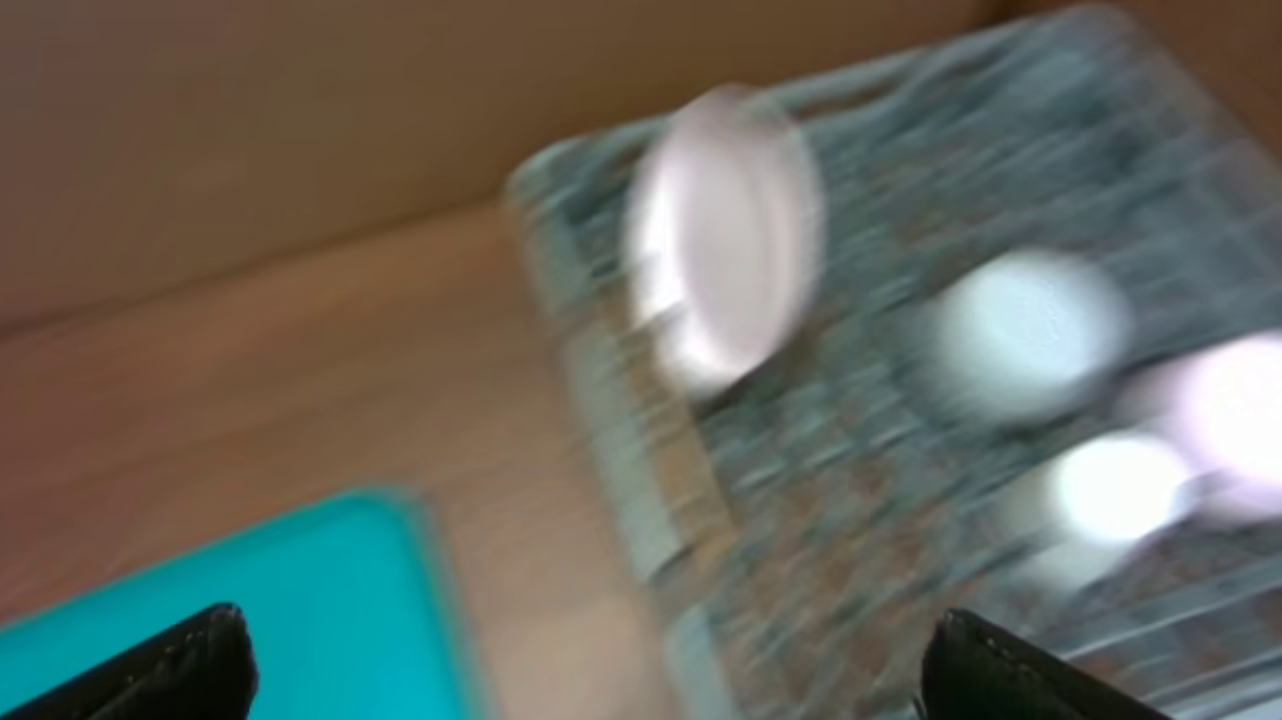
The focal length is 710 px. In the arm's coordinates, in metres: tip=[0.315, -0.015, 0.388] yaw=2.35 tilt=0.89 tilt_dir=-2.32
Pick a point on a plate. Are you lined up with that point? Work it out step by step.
Plate: at (723, 228)
Spot straight below the gripper: (616, 714)
Error right in the image: about 0.075 m
Error up in the image: about 0.290 m
Image right, in the arm's axes = (cos(yaw), sin(yaw)) = (cos(2.35), sin(2.35)) = (-0.703, 0.711)
Image up, in the arm's axes = (-sin(yaw), cos(yaw)) = (-0.711, -0.703)
Move = error right * image right + error up * image up = 0.075 * (-0.703, 0.711) + 0.290 * (-0.711, -0.703) = (-0.259, -0.151) m
New position = tip + move = (0.315, -0.015) + (-0.259, -0.151) = (0.056, -0.166) m
Distance to move = sqrt((-0.259)^2 + (-0.151)^2) = 0.300 m
Lined up (within 0.02 m)? 0.300 >= 0.02, so no
